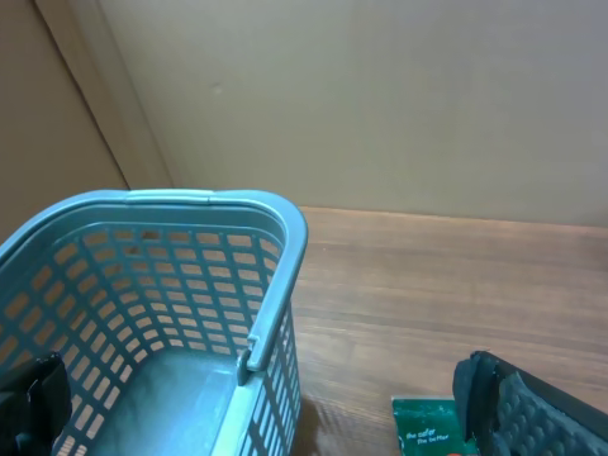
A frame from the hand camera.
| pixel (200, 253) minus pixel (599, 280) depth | -16.7cm |
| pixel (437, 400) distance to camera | 47.6cm |
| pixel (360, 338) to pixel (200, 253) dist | 27.0cm |
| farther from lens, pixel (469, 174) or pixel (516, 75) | pixel (469, 174) |
